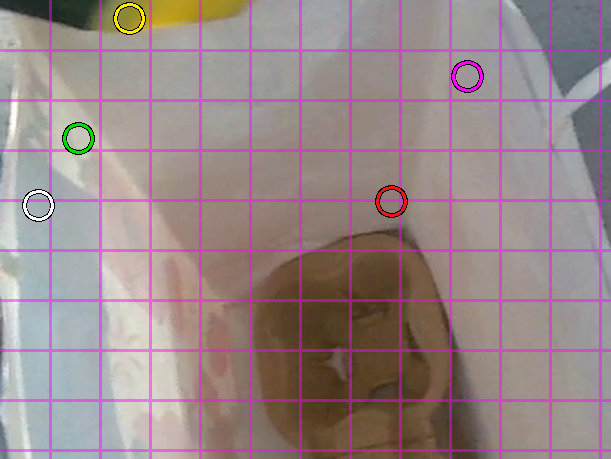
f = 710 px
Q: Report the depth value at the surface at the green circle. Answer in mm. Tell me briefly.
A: I'd say 210 millimeters.
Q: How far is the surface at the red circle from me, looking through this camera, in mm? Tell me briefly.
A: Around 324 millimeters.
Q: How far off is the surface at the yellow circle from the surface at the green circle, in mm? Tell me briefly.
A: Somewhere around 67 millimeters.
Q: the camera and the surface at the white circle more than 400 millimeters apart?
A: no
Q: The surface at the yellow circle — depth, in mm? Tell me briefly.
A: 152 millimeters or so.
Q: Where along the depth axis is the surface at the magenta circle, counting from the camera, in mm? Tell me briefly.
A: 205 millimeters.
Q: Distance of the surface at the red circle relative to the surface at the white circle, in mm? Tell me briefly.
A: About 180 millimeters.
